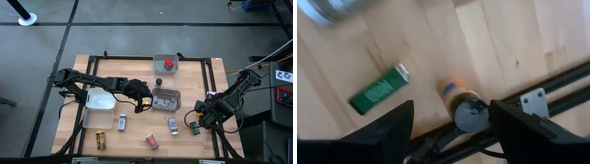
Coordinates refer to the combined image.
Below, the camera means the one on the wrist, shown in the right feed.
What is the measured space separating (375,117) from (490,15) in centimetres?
27.0

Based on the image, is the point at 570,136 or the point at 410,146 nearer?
the point at 570,136

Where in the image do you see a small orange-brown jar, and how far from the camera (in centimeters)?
(461, 105), 18.3 centimeters

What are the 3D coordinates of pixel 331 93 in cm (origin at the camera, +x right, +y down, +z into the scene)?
(-18.6, 1.9, 25.4)

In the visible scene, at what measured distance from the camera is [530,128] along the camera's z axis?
0.234 feet

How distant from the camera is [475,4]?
0.262m

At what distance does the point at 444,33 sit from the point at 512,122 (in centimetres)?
20.9

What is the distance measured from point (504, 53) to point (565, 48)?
0.132m

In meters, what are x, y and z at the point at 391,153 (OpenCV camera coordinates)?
(-0.022, 0.031, 0.067)

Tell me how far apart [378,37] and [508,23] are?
0.224m

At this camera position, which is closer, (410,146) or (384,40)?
(384,40)

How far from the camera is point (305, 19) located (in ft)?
0.731

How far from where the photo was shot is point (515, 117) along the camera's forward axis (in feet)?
0.270

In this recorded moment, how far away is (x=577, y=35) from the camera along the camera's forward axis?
0.311m

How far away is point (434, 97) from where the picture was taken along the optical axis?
0.288m

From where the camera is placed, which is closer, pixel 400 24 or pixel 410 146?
pixel 400 24

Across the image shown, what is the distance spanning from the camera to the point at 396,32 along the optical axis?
0.250m

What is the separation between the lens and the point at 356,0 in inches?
7.82
